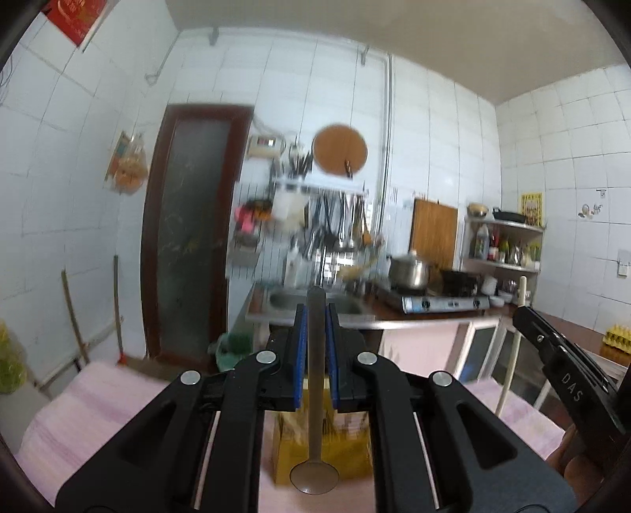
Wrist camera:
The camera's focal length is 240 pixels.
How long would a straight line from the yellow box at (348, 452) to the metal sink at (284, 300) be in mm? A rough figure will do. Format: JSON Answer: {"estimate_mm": 991}
